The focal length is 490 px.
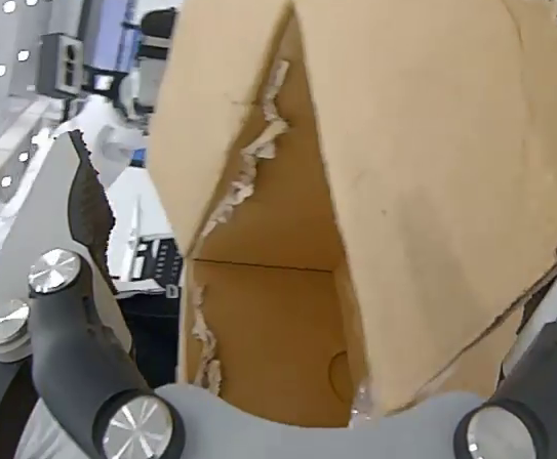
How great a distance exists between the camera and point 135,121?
605mm

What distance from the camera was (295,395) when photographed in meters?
0.46

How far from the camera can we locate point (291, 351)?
1.583ft

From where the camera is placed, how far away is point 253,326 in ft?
1.59

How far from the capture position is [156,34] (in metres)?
0.50

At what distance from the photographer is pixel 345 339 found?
1.652 ft

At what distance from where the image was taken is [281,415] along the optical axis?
1.485 feet
